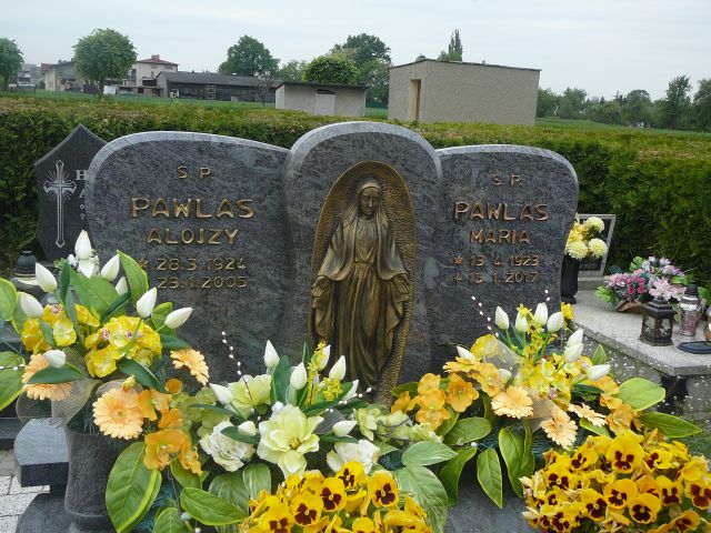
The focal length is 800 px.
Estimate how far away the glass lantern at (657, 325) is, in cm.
445.0
